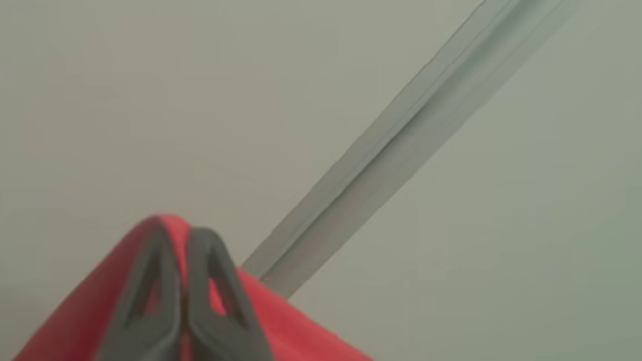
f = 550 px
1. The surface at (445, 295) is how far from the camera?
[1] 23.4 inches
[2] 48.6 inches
[1] 23.4 inches
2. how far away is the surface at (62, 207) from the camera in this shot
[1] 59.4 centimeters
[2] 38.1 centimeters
[2] 38.1 centimeters
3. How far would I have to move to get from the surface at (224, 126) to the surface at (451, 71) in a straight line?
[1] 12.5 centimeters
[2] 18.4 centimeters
[2] 18.4 centimeters
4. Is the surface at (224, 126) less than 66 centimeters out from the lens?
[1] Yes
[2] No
[1] Yes
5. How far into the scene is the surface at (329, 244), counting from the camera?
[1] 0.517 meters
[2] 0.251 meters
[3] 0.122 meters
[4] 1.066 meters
[1] 0.517 meters
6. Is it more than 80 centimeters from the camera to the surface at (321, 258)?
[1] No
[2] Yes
[1] No
